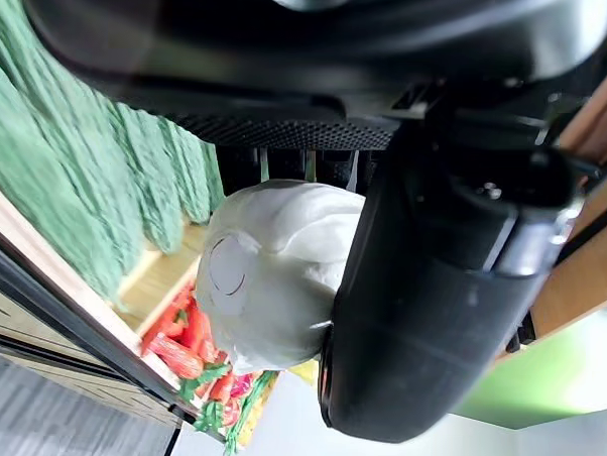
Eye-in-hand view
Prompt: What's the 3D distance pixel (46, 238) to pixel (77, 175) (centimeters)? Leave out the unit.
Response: 5

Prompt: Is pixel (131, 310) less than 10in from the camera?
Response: No.

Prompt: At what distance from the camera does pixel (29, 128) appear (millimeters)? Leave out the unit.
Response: 190

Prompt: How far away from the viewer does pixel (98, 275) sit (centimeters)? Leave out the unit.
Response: 28

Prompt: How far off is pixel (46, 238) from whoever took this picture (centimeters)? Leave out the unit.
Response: 22

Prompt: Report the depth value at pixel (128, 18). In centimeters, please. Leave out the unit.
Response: 4

